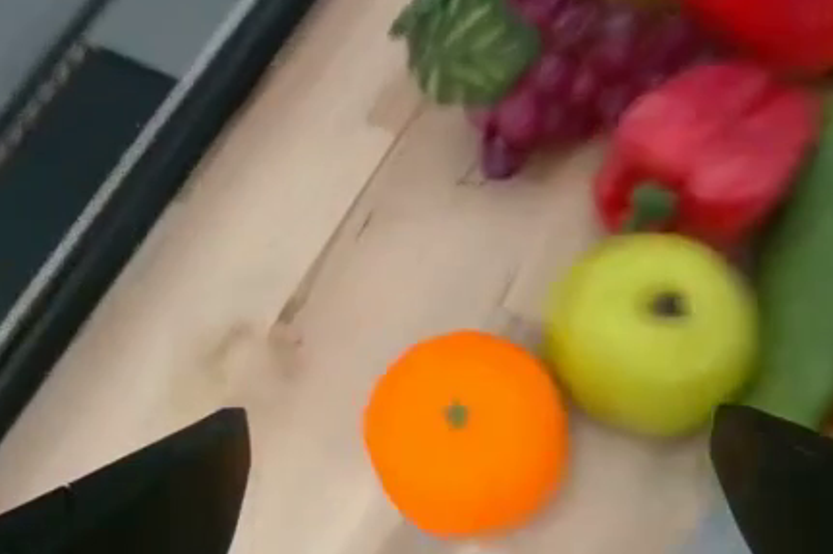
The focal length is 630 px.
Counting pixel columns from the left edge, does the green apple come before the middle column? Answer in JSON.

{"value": "no"}

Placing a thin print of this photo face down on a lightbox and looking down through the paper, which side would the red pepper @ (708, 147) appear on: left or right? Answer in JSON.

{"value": "left"}

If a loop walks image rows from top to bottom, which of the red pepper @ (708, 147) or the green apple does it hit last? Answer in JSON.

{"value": "the green apple"}

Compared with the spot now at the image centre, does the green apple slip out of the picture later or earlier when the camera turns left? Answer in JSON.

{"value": "earlier"}

